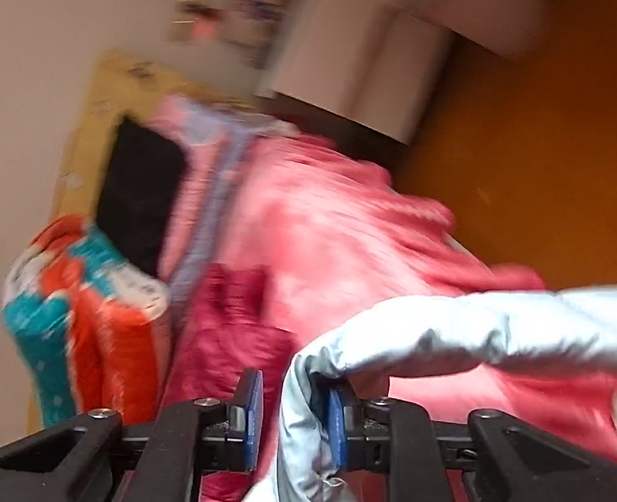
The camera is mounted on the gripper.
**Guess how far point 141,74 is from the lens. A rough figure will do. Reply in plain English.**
The z-distance from the camera to point 141,74 is 139 cm.

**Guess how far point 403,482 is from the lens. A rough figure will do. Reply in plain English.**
The z-distance from the camera to point 403,482 is 7 cm.

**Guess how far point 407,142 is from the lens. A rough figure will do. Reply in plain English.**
The z-distance from the camera to point 407,142 is 127 cm.

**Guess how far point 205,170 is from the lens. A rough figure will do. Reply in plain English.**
The z-distance from the camera to point 205,170 is 115 cm.

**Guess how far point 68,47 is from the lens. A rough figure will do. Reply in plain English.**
The z-distance from the camera to point 68,47 is 138 cm.

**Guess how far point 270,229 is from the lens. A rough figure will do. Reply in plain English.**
The z-distance from the camera to point 270,229 is 70 cm.

